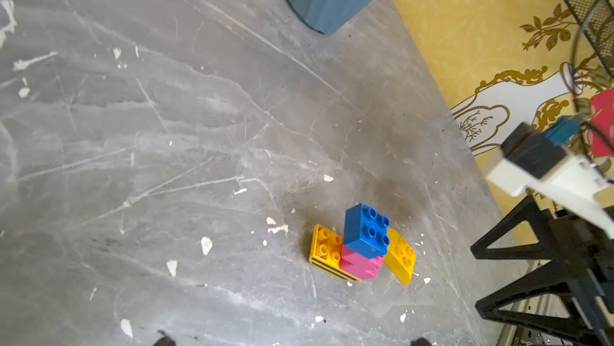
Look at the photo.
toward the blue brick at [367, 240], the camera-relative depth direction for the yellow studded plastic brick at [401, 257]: closer
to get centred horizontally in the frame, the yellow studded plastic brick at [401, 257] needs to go left.
